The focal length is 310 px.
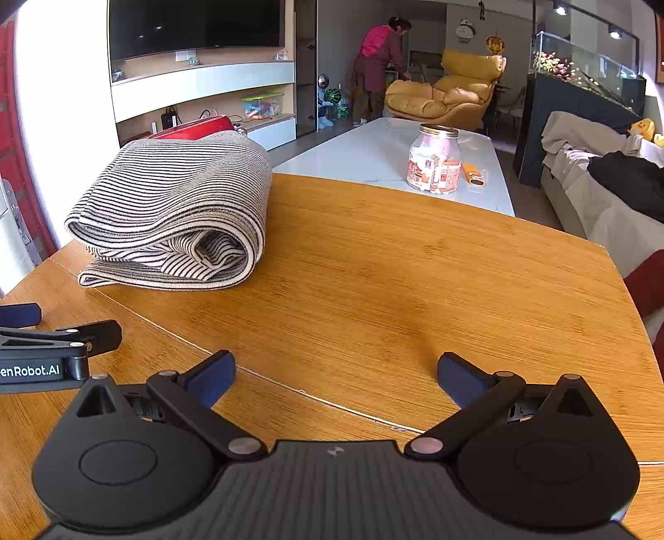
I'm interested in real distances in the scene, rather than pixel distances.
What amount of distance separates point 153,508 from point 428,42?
6739 millimetres

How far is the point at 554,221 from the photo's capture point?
148.7cm

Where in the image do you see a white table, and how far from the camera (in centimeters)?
(374, 154), 88.5 centimeters

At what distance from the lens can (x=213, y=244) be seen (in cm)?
19.2

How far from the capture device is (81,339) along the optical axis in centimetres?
12.4

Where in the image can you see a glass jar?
(434, 160)

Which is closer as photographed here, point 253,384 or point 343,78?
point 253,384

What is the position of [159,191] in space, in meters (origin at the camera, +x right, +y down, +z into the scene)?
(-0.136, -0.070, 0.206)

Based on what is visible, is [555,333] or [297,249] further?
[297,249]

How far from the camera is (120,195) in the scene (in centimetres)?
18.3

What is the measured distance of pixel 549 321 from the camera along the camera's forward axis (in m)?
0.182

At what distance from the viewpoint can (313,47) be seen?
239.1 cm

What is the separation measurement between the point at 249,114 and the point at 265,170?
8.233 feet

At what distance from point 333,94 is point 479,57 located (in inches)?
65.89

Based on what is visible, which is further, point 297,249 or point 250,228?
point 297,249

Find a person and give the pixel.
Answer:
[378,62]

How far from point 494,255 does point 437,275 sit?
6.8 centimetres

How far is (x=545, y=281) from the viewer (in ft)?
0.708

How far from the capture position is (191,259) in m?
0.193

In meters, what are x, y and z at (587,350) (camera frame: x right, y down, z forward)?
(0.175, 0.048, 0.158)
